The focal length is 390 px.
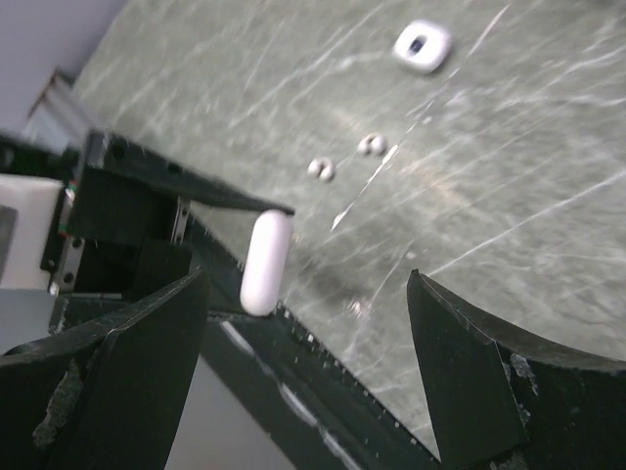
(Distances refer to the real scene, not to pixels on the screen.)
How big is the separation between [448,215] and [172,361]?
32.6cm

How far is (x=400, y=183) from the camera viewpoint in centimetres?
40.6

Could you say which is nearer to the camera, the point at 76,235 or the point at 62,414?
the point at 62,414

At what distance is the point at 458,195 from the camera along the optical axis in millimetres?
383

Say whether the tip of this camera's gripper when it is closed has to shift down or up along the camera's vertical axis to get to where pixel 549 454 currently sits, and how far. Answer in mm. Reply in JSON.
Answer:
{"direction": "down", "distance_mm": 17}

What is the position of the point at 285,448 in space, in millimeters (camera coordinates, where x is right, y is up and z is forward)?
(-38, -233, 412)

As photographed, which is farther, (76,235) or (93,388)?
(76,235)

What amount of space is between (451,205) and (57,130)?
24.42 inches

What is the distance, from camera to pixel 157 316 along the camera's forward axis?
0.342 ft

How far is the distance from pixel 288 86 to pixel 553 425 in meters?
0.47

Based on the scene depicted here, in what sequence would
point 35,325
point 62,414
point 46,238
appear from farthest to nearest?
point 35,325 > point 46,238 > point 62,414

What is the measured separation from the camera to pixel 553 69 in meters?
0.36

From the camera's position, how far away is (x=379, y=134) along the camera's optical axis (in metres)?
0.42

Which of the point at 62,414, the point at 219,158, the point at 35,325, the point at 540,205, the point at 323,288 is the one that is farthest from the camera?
the point at 35,325

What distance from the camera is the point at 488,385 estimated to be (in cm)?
7.7

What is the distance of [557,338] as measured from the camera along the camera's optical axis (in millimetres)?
338

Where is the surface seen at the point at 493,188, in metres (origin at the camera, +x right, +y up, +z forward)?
(0.168, 0.043, 0.372)

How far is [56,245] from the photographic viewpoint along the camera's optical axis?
0.694 feet

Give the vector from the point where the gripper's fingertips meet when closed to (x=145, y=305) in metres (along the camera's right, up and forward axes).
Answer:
(-0.043, -0.002, -0.042)

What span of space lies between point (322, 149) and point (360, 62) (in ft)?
0.36

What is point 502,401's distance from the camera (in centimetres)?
7.1

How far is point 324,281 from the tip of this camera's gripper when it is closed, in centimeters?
27.7

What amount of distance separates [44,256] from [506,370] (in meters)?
0.23

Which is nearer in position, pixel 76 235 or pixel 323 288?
pixel 76 235

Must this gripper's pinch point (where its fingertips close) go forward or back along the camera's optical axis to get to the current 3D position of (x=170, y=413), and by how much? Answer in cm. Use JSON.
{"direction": "back", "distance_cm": 3.7}

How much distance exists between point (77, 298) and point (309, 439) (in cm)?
29.4

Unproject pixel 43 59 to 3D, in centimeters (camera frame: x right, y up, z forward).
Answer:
(-43.6, 27.4, 60.0)
